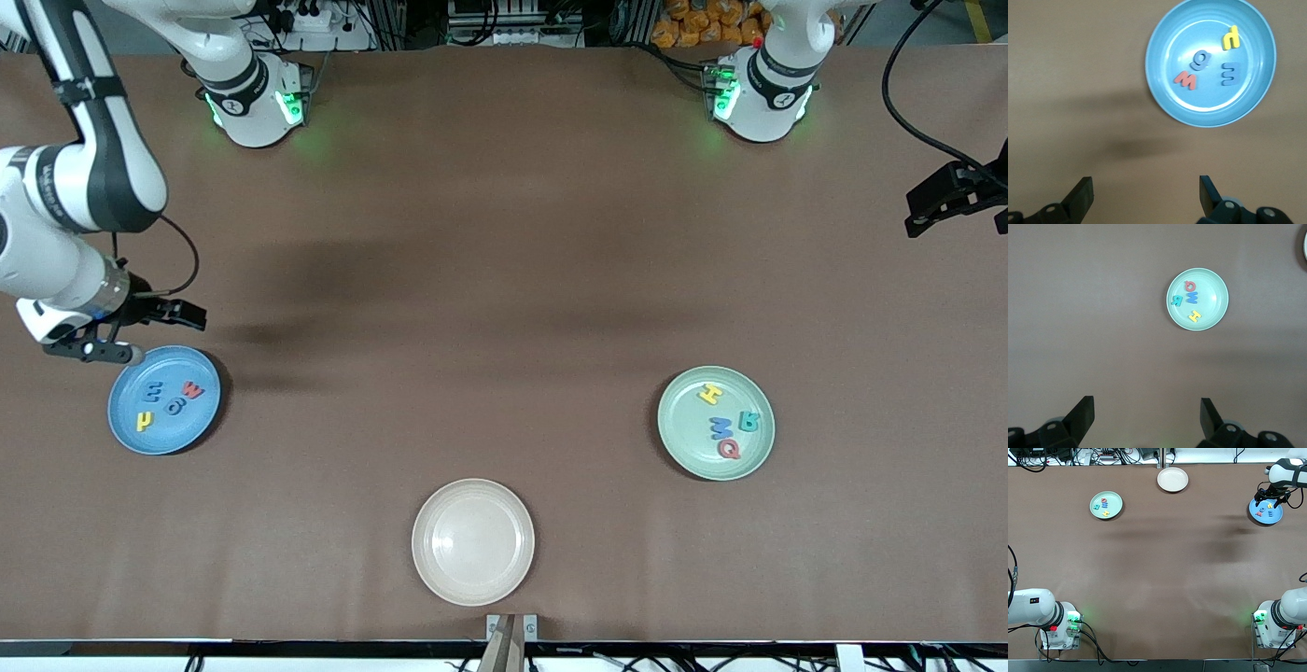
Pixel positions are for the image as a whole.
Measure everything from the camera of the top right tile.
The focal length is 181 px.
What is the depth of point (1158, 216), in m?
0.36
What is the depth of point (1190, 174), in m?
0.34
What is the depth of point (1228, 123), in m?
0.29
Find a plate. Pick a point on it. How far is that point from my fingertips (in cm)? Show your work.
Where the fingertips would meet: pixel (1146, 178), depth ≈ 16.4 cm
Plate: pixel (1204, 103), depth ≈ 30.7 cm
Forward = object depth - fingertip depth = 30.7 - 16.4 = 14.3 cm
Right of the fingertips ≈ 8.9 cm
Down from the fingertips ≈ -7.6 cm
Straight-line distance = √(forward² + right² + down²) = √(14.3² + 8.9² + (-7.6)²) = 18.5 cm
